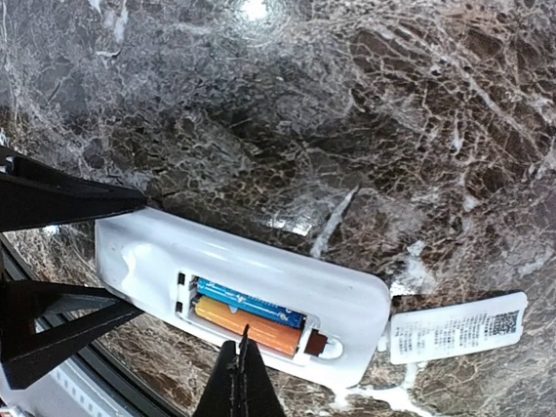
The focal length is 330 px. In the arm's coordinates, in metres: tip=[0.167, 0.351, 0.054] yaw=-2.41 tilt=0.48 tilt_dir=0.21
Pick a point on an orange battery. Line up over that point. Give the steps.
Orange battery: pixel (282, 338)
Where the gripper would land: (265, 316)
Gap right in the image: about 0.008 m
Gap up in the image: about -0.007 m
Image right, in the arm's axes = (cos(yaw), sin(yaw)) = (cos(-2.41), sin(-2.41)) = (-0.744, -0.668)
Image up, in the arm's axes = (-sin(yaw), cos(yaw)) = (0.668, -0.744)
Move = gap right * image right + gap up * image up = 0.008 * (-0.744, -0.668) + (-0.007) * (0.668, -0.744) = (-0.011, 0.000) m
Goal = tip + move = (0.167, 0.351) + (-0.011, 0.000) = (0.156, 0.351) m
Distance to move = sqrt((-0.011)^2 + 0.000^2) = 0.011 m
Already lined up (within 0.02 m)? 0.011 < 0.02, so yes
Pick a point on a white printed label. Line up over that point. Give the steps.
White printed label: pixel (486, 324)
Where the gripper would land: (265, 316)
Gap right in the image: about 0.085 m
Gap up in the image: about -0.002 m
Image right, in the arm's axes = (cos(yaw), sin(yaw)) = (cos(-2.41), sin(-2.41)) = (-0.744, -0.668)
Image up, in the arm's axes = (-sin(yaw), cos(yaw)) = (0.668, -0.744)
Move = gap right * image right + gap up * image up = 0.085 * (-0.744, -0.668) + (-0.002) * (0.668, -0.744) = (-0.065, -0.055) m
Goal = tip + move = (0.167, 0.351) + (-0.065, -0.055) = (0.102, 0.296) m
Distance to move = sqrt((-0.065)^2 + (-0.055)^2) = 0.085 m
Already lined up (within 0.02 m)? 0.085 >= 0.02, so no
